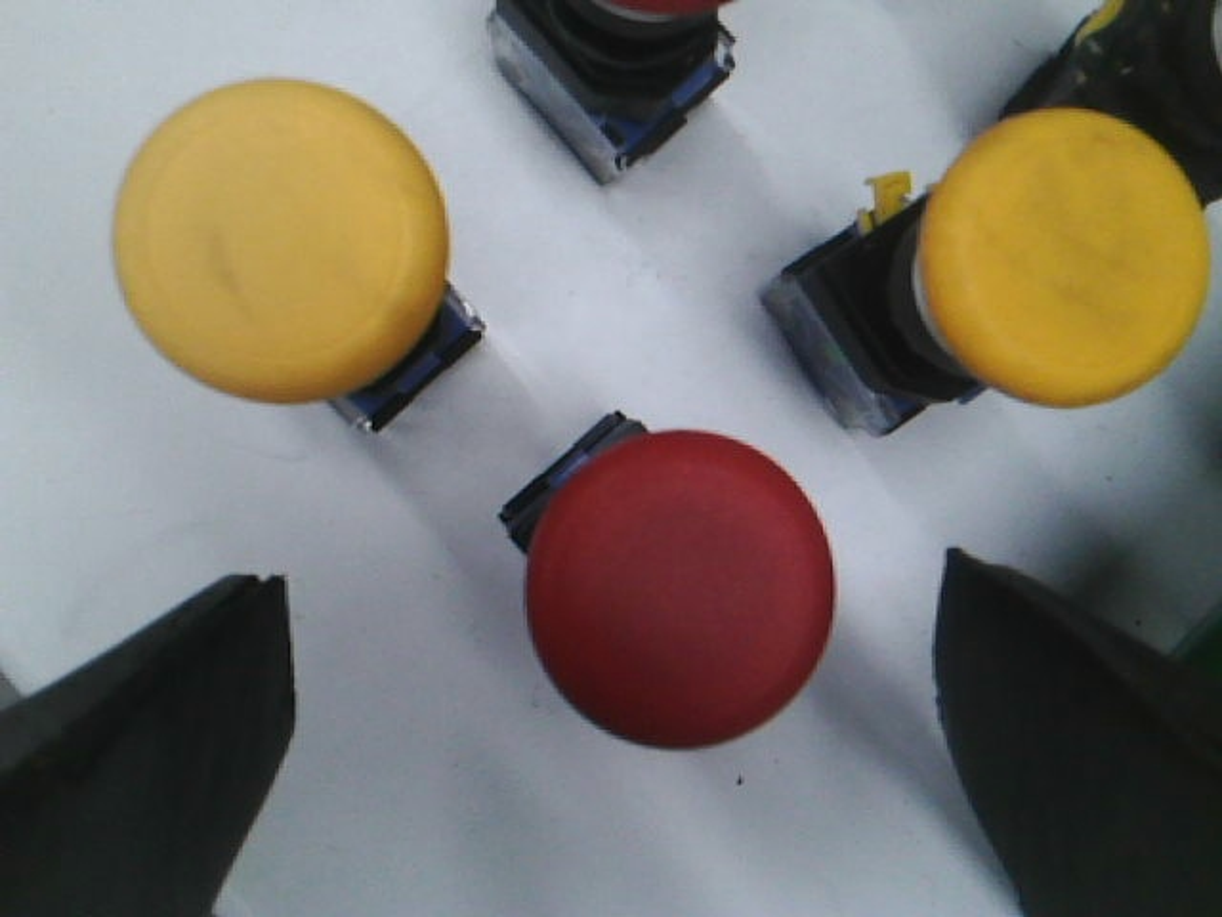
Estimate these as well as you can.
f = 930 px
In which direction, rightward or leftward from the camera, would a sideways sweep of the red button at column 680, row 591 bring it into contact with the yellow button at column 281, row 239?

Leftward

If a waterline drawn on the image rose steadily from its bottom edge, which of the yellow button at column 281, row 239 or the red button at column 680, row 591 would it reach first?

The red button

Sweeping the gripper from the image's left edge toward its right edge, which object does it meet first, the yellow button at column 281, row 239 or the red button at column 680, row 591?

The yellow button

